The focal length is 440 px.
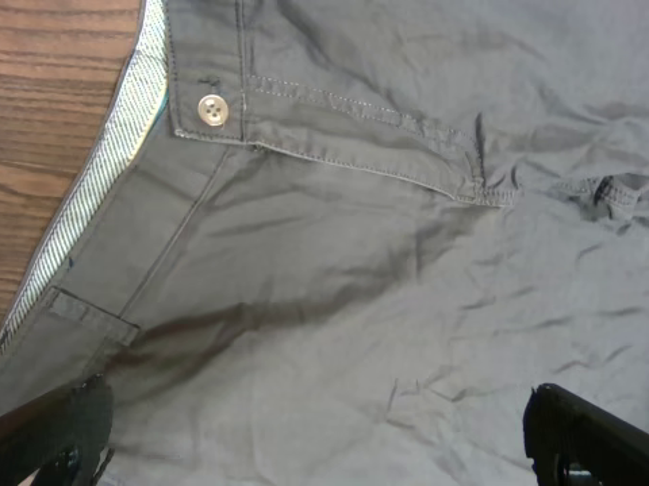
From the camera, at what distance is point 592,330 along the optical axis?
344mm

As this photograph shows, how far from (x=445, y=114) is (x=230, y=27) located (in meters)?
0.137

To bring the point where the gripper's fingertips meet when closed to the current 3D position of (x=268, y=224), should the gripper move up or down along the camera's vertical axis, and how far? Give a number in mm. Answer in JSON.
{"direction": "up", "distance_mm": 44}

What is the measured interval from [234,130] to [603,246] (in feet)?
0.939

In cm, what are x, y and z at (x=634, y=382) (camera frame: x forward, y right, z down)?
(36.9, 26.2, 11.8)

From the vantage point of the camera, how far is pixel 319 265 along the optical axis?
0.257 m

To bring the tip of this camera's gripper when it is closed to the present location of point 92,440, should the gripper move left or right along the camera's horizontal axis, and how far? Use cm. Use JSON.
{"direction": "left", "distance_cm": 4.6}

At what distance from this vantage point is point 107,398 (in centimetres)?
9.4

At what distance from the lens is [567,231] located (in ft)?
1.049

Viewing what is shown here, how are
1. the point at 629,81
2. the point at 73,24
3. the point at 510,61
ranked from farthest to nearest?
the point at 629,81
the point at 510,61
the point at 73,24

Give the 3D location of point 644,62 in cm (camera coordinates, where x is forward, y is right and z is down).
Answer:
(32.2, 23.5, -13.3)

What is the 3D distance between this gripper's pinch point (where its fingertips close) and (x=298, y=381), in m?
0.168

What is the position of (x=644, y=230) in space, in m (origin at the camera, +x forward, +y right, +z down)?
(0.342, 0.250, -0.010)

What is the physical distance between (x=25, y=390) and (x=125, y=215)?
0.338 ft

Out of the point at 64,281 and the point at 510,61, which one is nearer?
the point at 64,281

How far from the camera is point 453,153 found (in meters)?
0.280

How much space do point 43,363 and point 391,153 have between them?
221 mm

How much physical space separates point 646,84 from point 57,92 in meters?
0.389

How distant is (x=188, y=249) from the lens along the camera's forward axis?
9.17 inches

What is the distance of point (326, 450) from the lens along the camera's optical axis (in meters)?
0.270

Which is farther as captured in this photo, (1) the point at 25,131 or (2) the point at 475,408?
(2) the point at 475,408

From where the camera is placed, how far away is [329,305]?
0.261 m

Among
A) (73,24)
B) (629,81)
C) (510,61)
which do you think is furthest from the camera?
(629,81)

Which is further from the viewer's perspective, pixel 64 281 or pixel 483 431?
pixel 483 431

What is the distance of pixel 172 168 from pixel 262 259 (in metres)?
0.068

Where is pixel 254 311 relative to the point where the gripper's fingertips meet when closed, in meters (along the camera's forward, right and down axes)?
(0.149, -0.037, 0.004)

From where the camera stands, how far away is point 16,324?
21.7 centimetres
